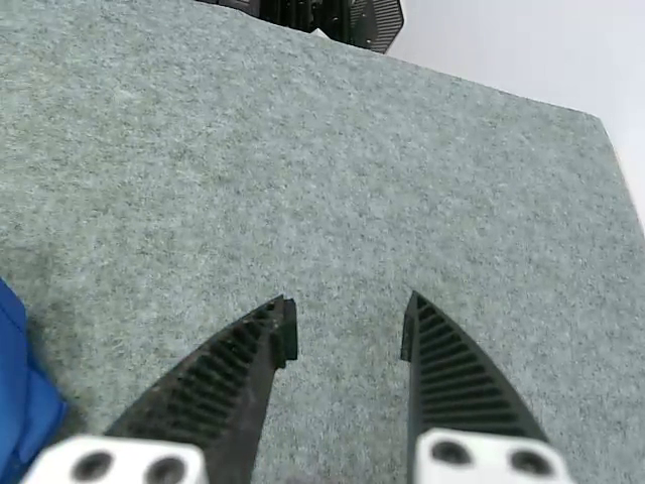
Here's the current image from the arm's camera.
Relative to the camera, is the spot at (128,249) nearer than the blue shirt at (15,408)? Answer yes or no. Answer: no
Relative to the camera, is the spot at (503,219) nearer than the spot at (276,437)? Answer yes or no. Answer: no
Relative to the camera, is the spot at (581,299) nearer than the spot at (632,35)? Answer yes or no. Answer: yes
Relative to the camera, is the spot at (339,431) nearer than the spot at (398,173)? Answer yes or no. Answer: yes
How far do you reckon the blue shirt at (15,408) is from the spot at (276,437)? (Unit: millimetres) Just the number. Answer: 123
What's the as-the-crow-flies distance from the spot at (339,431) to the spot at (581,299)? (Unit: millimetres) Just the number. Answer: 211
